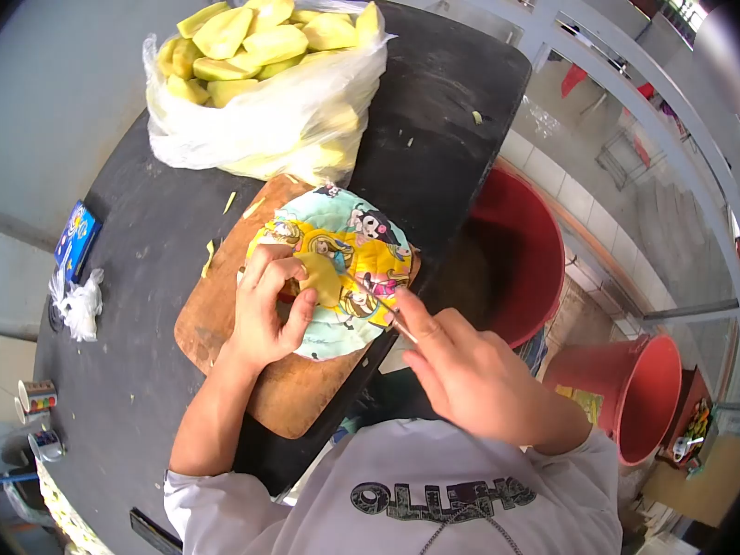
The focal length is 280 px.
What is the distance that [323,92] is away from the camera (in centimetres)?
25.1

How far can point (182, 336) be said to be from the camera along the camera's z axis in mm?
323

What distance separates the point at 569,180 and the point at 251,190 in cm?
135.3

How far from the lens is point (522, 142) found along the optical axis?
1.13m

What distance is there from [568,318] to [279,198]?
49.83 inches

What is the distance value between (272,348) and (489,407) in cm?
20.4

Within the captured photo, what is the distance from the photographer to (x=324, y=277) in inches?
11.12

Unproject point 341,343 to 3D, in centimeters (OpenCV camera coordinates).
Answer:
(-3.2, 7.6, 31.9)

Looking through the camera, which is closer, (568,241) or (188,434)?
(188,434)

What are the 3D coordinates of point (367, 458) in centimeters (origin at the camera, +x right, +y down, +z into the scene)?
(-0.1, 23.7, 31.7)

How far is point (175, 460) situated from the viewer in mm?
231

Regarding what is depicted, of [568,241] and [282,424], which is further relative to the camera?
[568,241]

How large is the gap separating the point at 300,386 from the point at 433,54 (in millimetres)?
627

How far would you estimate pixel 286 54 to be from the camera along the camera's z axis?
27.1 centimetres

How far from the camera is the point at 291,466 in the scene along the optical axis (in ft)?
1.06

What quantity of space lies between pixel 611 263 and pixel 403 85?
1119 millimetres

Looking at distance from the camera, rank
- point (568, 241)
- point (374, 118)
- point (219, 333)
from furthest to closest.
1. point (568, 241)
2. point (374, 118)
3. point (219, 333)

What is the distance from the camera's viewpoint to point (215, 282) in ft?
1.11

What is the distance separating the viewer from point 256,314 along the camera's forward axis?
0.25 metres

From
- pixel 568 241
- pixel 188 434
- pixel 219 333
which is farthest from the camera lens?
pixel 568 241

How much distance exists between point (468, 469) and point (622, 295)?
124.4 centimetres

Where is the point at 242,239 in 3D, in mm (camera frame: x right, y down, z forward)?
(-168, -50, 346)
